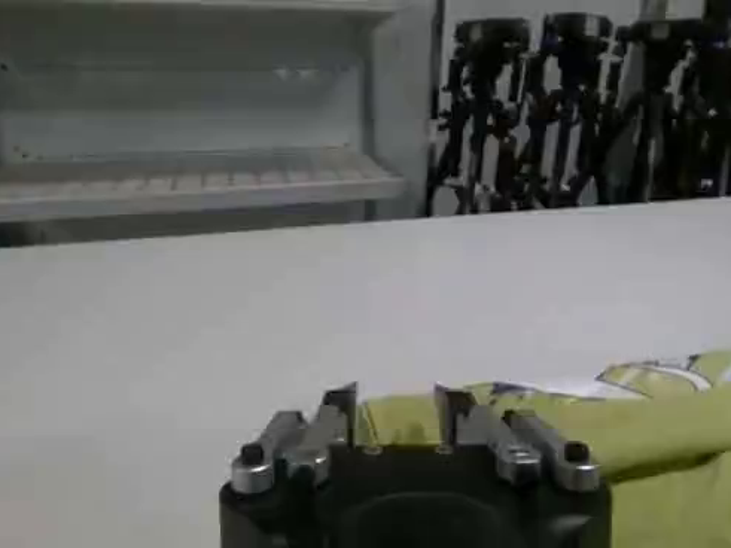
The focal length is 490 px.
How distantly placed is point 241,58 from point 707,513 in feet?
4.291

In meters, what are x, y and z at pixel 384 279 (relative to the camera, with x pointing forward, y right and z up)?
(0.470, 0.018, -0.005)

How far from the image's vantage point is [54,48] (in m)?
1.139

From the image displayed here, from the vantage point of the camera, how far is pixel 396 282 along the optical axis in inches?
18.26

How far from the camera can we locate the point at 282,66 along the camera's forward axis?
128.1 cm

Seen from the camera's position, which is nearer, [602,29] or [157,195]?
[157,195]

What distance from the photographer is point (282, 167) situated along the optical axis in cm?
116.8

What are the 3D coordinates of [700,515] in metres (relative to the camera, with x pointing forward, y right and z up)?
(0.226, 0.157, -0.114)

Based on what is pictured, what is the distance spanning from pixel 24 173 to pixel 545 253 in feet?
3.717

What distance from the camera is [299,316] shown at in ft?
1.319

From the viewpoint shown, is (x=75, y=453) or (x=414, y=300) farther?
(x=414, y=300)

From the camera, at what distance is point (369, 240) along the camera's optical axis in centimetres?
56.5

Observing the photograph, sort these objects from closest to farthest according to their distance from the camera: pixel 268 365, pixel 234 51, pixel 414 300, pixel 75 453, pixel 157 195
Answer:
1. pixel 75 453
2. pixel 268 365
3. pixel 414 300
4. pixel 157 195
5. pixel 234 51

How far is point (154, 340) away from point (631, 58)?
62.08 inches

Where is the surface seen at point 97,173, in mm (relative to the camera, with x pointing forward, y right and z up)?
(1096, -597, 224)

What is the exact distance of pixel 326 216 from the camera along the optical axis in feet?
4.727

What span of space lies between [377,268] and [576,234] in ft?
0.871

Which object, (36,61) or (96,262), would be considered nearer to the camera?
(96,262)

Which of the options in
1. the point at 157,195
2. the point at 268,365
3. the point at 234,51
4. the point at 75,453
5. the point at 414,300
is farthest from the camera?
the point at 234,51

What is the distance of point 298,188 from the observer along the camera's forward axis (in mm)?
1006

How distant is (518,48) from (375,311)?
888mm

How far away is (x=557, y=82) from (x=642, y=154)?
0.324 metres

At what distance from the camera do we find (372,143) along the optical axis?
128.4 cm
